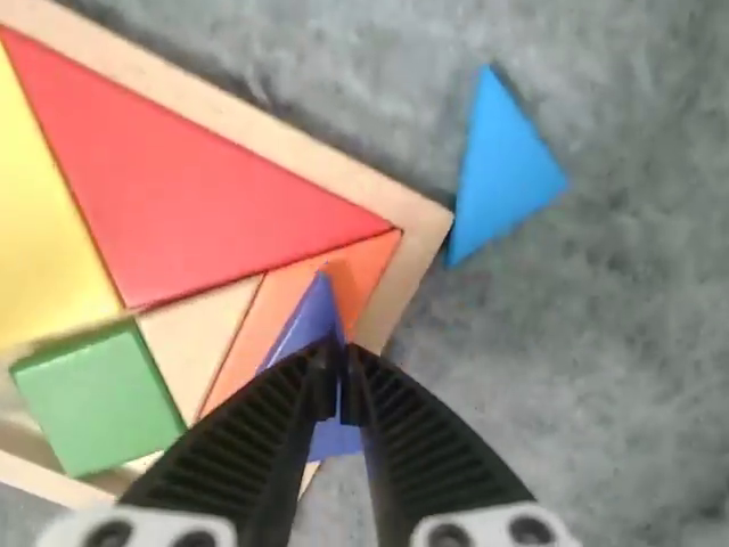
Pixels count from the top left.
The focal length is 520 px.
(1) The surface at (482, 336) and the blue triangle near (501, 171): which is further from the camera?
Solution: The surface at (482, 336)
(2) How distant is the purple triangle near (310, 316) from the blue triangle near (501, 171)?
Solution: Around 58 millimetres
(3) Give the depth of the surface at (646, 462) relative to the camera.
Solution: Around 153 millimetres
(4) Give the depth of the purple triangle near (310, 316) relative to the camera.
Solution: Around 128 millimetres
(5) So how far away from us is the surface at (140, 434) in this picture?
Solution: Around 141 millimetres
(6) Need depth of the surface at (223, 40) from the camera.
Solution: Around 122 millimetres
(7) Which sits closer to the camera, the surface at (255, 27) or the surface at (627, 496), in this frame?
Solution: The surface at (255, 27)
